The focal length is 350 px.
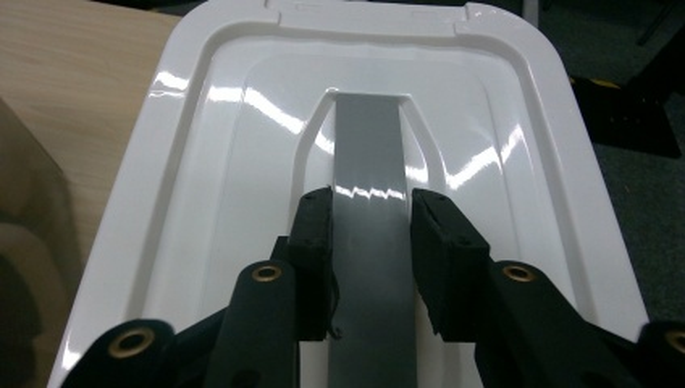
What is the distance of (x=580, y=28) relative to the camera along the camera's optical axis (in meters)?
1.625

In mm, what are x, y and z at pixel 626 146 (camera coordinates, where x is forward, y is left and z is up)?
(1196, -976, 163)

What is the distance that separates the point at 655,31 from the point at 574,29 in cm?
33.3

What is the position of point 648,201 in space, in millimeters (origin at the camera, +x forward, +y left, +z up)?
(1093, -962, -24)

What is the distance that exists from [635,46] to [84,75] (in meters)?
2.058

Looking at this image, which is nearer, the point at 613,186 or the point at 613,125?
the point at 613,186

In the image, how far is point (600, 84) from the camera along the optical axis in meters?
1.366

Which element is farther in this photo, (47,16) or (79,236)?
(47,16)

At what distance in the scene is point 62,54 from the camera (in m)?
0.355

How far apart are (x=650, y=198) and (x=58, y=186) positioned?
1.453 m

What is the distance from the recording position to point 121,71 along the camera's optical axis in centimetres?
34.3

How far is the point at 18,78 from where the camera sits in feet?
1.091

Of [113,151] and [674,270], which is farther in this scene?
[674,270]

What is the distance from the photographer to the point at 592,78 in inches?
55.98

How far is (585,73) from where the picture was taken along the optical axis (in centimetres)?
143.8

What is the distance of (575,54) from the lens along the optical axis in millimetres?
1510

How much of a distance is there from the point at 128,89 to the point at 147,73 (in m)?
0.027
